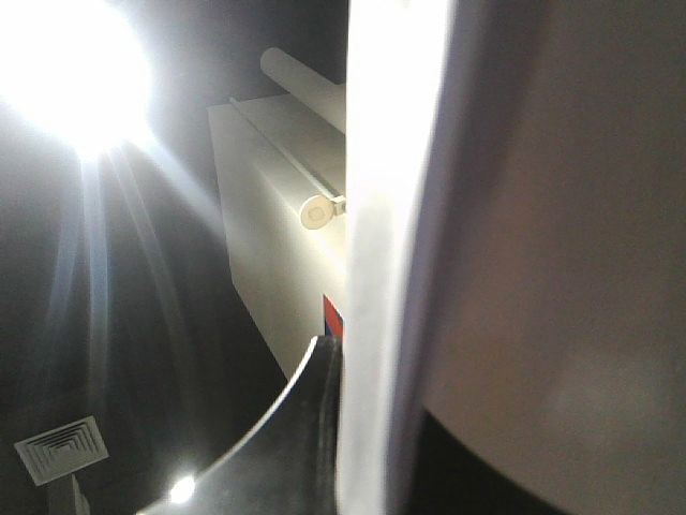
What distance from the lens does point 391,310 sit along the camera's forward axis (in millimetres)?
89

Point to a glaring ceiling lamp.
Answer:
[75, 64]

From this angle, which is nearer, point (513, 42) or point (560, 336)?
point (513, 42)

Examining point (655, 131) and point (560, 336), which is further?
point (560, 336)

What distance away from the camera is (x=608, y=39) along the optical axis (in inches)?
3.77

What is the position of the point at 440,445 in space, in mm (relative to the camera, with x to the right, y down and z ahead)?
(13, 29, 75)

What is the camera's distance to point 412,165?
0.072 meters

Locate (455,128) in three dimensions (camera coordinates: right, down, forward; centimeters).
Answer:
(1.6, -1.6, 7.7)

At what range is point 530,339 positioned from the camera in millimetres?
147

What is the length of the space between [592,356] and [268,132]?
5.222 ft

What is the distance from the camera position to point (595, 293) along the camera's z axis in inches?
4.91

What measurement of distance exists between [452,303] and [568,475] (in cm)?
6.7

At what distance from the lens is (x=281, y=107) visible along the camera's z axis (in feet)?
6.101

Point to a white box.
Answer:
[269, 237]

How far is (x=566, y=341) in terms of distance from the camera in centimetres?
16.6

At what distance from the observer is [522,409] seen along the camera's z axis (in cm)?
15.1

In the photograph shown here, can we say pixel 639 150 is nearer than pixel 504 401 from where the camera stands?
Yes

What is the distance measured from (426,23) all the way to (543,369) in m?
0.143

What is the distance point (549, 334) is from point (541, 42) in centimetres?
8.6

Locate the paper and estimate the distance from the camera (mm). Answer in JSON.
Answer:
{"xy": [381, 269], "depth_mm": 84}

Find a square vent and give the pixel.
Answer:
(63, 452)
